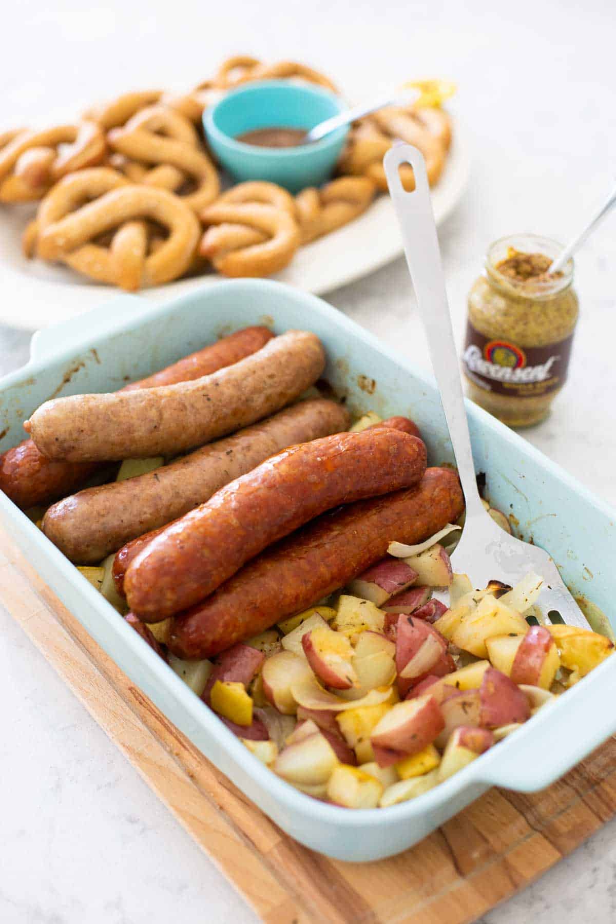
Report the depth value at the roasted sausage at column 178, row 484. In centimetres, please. 66.5
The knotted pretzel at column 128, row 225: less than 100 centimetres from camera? yes
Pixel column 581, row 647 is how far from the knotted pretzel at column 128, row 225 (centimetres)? 41.6
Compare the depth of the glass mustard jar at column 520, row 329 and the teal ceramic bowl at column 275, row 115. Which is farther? teal ceramic bowl
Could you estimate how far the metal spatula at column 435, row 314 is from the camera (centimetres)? 66.3
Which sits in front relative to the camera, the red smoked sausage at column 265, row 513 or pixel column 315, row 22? red smoked sausage at column 265, row 513
